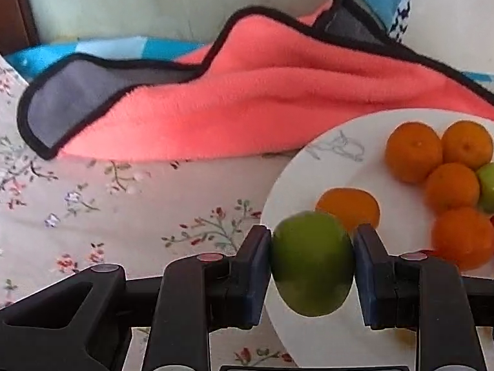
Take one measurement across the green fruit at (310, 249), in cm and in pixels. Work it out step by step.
True span ≈ 3.1 cm
Endpoints: (306, 211), (319, 315)
Span in pixels = √((319 − 306)² + (315 − 211)²) = 105 px
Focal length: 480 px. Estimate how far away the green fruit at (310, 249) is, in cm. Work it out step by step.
Distance = focal length × true span / span in pixels = 480 × 3.1 / 105 = 14.2 cm
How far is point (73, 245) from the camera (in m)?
0.23
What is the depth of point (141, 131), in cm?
26.3
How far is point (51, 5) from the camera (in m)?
0.37
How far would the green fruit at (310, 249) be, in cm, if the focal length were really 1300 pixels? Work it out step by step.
Distance = focal length × true span / span in pixels = 1300 × 3.1 / 105 = 38.4 cm
